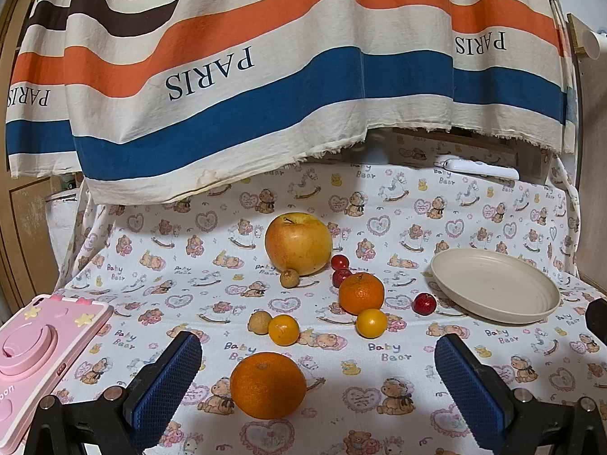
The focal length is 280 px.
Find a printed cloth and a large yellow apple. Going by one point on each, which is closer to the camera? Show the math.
Printed cloth: pixel (379, 454), depth ≈ 13.9 cm
Large yellow apple: pixel (298, 243), depth ≈ 33.3 cm
Compare the depths: 13.9 < 33.3
Closer: printed cloth
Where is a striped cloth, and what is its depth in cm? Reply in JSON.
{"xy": [163, 78], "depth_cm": 26.3}
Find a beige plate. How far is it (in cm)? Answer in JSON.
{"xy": [498, 287], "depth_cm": 32.2}
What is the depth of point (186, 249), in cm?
40.3
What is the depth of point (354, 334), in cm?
26.1
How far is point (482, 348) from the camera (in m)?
0.227
